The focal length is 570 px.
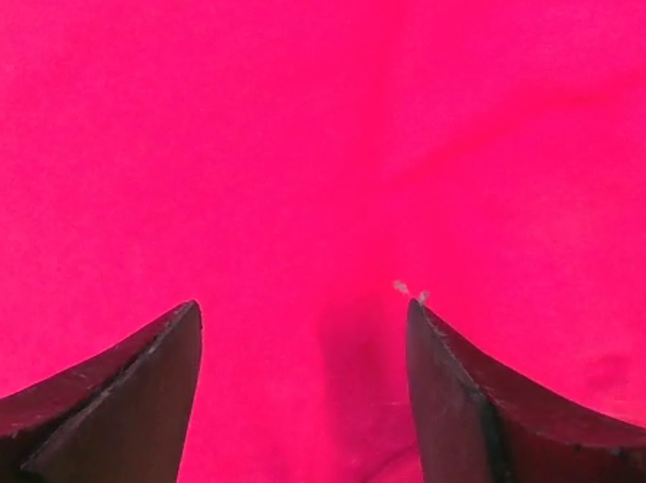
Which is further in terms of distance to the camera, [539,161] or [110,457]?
[539,161]

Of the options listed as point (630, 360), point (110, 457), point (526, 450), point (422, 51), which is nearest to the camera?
point (526, 450)

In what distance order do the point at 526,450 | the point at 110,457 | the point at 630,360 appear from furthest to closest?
the point at 630,360
the point at 110,457
the point at 526,450

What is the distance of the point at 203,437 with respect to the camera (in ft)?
0.753

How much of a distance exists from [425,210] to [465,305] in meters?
0.039

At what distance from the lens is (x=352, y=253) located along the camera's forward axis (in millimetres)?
207

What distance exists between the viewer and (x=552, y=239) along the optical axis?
0.200m

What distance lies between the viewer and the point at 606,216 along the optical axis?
0.197m

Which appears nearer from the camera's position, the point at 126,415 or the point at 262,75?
the point at 126,415

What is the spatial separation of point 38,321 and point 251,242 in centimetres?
9.2

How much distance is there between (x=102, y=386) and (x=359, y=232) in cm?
12.7

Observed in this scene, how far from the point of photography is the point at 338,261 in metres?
0.208

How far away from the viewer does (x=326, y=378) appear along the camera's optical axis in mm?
220

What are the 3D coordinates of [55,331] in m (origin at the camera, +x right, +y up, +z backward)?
(-0.105, -0.036, -0.222)

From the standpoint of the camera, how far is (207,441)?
0.754 feet

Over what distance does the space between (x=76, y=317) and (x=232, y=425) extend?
7.5 centimetres

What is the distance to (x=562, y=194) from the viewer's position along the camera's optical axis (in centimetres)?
19.6

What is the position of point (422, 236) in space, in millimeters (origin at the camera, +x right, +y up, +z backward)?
(35, 2, -203)

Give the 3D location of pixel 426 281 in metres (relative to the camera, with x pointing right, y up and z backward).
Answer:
(0.038, -0.014, -0.208)

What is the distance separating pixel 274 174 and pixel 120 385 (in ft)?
0.392

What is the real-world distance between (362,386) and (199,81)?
12.8 centimetres

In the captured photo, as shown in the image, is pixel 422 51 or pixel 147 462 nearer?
pixel 147 462

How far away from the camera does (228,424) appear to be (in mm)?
227
